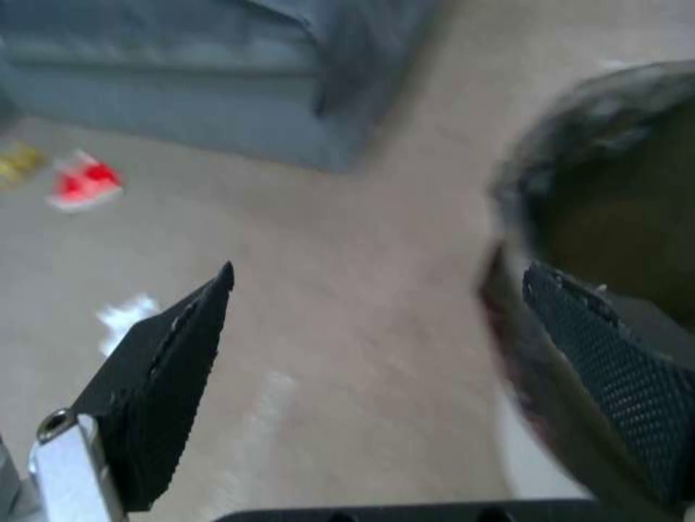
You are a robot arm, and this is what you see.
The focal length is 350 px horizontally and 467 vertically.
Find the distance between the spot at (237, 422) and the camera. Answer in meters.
About 0.487 m.
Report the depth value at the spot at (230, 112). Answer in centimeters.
About 88.2 cm.
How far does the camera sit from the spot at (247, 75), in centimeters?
About 76.5 cm.
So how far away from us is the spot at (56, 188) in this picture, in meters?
About 1.064 m.
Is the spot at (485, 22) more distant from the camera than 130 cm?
Nope.
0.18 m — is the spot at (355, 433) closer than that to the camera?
Nope.
